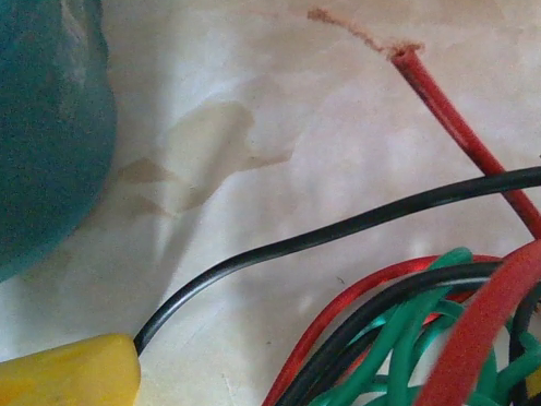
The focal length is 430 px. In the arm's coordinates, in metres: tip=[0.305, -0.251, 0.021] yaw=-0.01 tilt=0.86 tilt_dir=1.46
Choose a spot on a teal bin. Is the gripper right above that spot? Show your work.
Teal bin: at (48, 98)
Going straight down, the gripper lands at: (330, 360)
Error right in the picture ≈ -0.052 m
Error up in the picture ≈ 0.038 m
Picture right, in the arm's axes = (cos(yaw), sin(yaw)) = (cos(-0.01), sin(-0.01)) = (1.000, -0.010)
Picture up, in the arm's axes = (-sin(yaw), cos(yaw)) = (0.010, 1.000)
Move = error right × picture right + error up × picture up = -0.052 × (1.000, -0.010) + 0.038 × (0.010, 1.000) = (-0.052, 0.039) m
New position = tip + move = (0.305, -0.251) + (-0.052, 0.039) = (0.253, -0.212) m
Distance to move = √((-0.052)² + 0.039²) = 0.065 m
Lined up (within 0.02 m)? 0.065 ≥ 0.02, so no
